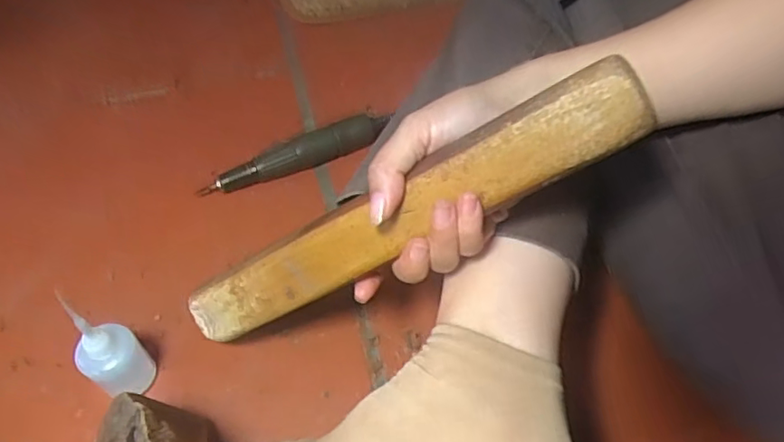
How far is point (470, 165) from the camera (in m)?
0.310
